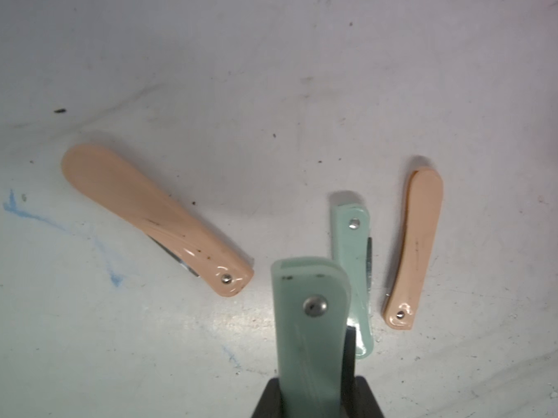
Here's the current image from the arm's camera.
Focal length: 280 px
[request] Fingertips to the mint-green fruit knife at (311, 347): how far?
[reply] 28mm
